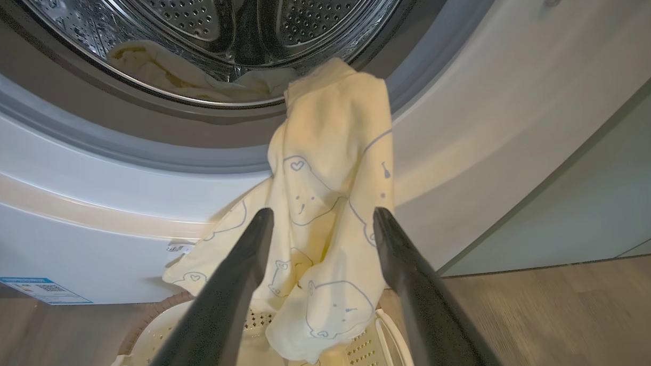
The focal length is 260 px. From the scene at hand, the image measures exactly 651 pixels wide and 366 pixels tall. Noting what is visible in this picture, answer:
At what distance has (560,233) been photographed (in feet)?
1.184

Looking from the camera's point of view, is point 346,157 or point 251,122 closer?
point 346,157

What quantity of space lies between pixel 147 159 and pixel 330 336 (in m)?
0.212

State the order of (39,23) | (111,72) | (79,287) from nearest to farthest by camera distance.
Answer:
(39,23) → (111,72) → (79,287)

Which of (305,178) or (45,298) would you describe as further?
(45,298)

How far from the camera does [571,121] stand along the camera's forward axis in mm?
184

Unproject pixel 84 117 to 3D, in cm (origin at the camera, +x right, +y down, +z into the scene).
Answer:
(-16.3, -4.4, 16.7)

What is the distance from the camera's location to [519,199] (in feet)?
0.875

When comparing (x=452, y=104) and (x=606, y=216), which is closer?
(x=452, y=104)

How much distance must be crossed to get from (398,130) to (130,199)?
23.2 centimetres

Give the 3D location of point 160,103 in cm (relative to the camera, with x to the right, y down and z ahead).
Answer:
(-14.6, -7.0, 22.3)

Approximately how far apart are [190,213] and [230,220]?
0.122 feet

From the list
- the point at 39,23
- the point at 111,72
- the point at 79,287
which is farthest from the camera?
the point at 79,287

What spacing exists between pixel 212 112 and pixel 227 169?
0.062 meters

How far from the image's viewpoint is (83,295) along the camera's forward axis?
1.147ft

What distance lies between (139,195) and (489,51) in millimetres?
283

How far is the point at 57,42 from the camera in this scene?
18.0 centimetres

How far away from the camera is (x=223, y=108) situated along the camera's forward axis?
9.56 inches

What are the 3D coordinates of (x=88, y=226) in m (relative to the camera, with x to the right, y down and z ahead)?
(-0.208, 0.039, 0.220)

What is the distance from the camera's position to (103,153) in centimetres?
18.4

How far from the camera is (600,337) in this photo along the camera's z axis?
48.0 cm

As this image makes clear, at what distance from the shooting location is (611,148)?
0.219m

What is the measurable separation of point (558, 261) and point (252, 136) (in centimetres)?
59.0
